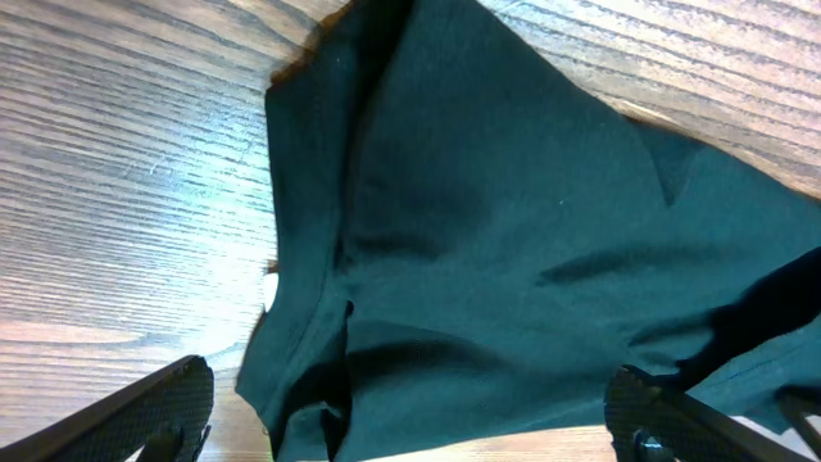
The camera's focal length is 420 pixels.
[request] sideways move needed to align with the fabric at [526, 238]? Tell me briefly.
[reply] Something like 4.6 centimeters right.
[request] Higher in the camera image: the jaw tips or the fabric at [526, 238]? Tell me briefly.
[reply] In the camera image, the fabric at [526, 238] appears higher than the jaw tips.
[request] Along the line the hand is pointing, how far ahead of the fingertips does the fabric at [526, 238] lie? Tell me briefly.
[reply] Approx. 7.5 centimeters.
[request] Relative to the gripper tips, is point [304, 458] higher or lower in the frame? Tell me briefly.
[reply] In the frame, point [304, 458] appears lower than the gripper tips.
